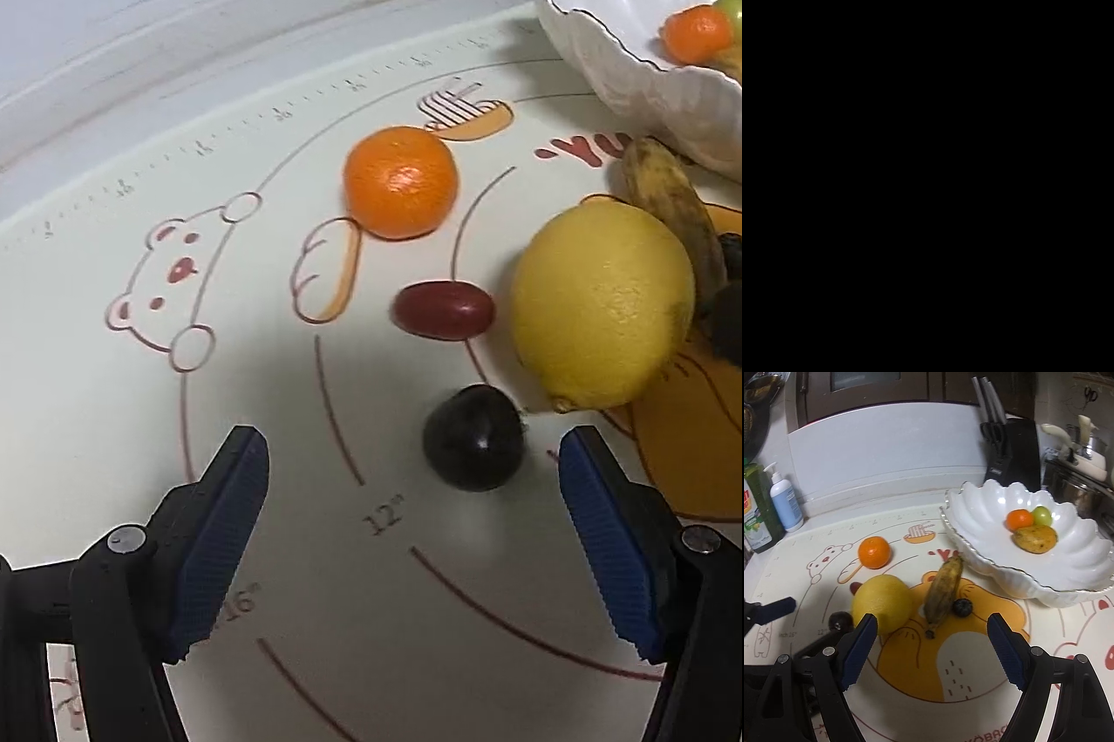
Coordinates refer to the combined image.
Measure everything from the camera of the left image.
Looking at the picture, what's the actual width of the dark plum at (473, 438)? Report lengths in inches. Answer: I'd put it at 1.1 in.
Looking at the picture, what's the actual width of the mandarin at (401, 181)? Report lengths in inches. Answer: I'd put it at 1.8 in.
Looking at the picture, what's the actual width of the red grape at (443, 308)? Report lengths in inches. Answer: I'd put it at 0.8 in.
